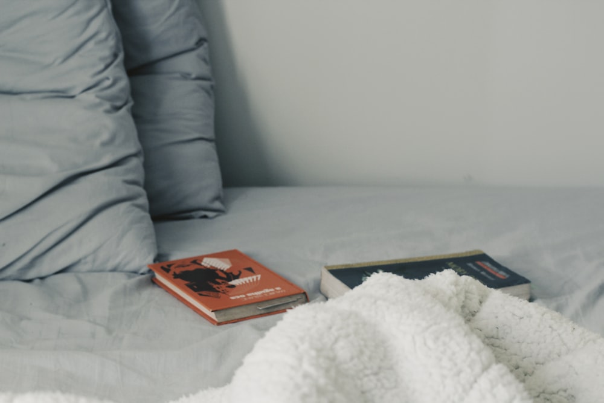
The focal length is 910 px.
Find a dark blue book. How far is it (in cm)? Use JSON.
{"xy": [426, 268], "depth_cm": 107.4}
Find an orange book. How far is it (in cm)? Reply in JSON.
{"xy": [227, 286], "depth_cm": 103.6}
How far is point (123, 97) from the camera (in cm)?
121.0
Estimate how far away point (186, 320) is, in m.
0.977
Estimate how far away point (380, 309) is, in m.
0.694
